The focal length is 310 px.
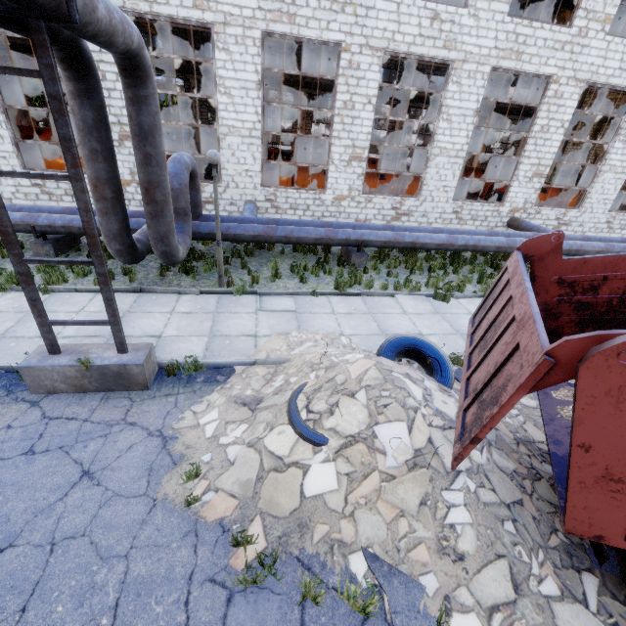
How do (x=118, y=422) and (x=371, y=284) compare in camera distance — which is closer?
(x=118, y=422)

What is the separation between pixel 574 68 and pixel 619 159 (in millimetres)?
5339

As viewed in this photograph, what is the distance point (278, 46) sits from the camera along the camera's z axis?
25.3 metres

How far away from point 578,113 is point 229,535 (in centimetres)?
4358

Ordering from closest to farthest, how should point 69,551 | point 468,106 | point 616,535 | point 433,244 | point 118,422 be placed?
point 616,535
point 69,551
point 118,422
point 433,244
point 468,106

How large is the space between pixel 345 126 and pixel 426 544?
1376cm

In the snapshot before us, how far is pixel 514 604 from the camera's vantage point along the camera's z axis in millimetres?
3135

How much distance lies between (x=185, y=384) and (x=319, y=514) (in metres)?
3.16

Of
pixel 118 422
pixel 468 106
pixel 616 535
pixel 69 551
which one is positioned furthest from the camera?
pixel 468 106

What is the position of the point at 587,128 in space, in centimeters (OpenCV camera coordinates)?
(2617, -1759, 2986)

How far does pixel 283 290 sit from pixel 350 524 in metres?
6.13

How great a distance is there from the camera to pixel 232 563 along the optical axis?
10.8ft

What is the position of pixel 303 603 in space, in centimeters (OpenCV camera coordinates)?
(-9, 288, 310)

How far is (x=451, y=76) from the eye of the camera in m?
12.4

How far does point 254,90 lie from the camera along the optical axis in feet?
38.4

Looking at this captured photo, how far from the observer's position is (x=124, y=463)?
13.7 feet

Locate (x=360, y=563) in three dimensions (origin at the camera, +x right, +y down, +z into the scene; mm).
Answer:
(512, 2710, 3381)

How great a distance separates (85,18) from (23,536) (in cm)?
581

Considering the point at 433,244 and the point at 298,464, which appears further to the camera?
the point at 433,244

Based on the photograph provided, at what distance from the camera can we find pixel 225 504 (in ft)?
12.4

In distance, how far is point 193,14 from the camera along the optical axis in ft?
34.2

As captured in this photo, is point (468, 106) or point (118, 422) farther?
point (468, 106)

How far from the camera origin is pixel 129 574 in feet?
10.4
